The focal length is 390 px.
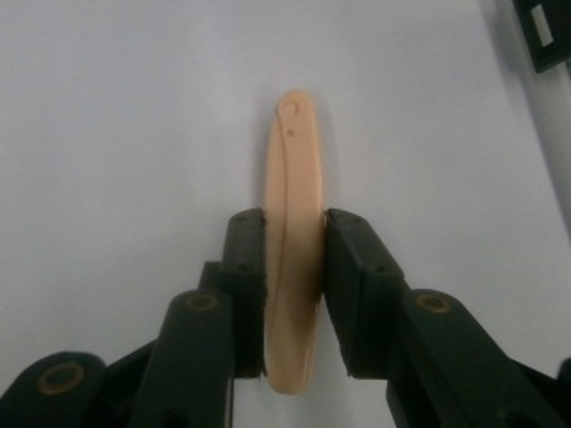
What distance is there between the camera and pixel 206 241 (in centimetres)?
11.6

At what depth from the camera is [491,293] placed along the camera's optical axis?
12.2 cm

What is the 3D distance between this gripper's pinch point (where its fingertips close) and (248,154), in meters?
0.029

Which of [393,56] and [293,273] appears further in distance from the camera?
[393,56]

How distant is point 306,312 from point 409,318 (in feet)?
0.100

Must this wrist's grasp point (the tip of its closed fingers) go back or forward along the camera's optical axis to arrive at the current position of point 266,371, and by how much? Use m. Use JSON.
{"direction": "back", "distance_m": 0.019}

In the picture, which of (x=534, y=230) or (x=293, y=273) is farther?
(x=534, y=230)

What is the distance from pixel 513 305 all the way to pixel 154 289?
10.9cm

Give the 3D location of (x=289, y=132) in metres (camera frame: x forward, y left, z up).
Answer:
(0.090, -0.001, 0.019)

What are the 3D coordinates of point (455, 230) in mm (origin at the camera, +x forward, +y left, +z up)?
(123, -52, -5)

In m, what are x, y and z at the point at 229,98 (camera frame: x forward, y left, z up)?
(0.121, 0.018, 0.036)

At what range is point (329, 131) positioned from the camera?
12.3cm

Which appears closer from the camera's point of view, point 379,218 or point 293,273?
point 293,273

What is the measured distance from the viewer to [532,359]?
0.398 ft

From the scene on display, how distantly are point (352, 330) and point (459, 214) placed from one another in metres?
0.069

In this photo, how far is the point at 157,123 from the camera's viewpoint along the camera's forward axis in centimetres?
11.8

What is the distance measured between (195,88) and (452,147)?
8.3 cm

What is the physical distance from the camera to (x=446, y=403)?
0.164 feet

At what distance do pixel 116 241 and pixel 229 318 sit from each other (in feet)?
0.218

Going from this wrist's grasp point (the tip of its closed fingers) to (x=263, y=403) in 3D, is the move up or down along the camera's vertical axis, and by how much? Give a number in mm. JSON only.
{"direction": "down", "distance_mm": 44}

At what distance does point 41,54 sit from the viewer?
4.60 inches

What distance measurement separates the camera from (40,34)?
0.385ft

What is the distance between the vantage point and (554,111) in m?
0.130

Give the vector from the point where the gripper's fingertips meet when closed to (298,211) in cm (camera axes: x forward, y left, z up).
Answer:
(-2.5, -0.2, 0.7)
